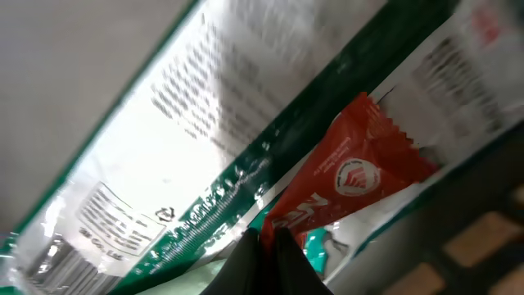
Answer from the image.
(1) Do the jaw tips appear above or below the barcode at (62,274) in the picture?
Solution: Above.
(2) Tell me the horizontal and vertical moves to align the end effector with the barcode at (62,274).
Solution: Left: 9.8 cm / down: 4.1 cm.
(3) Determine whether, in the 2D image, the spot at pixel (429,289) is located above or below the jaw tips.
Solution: Below.
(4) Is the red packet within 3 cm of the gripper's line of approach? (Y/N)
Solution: N.
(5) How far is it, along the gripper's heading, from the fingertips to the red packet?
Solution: 1.2 cm.
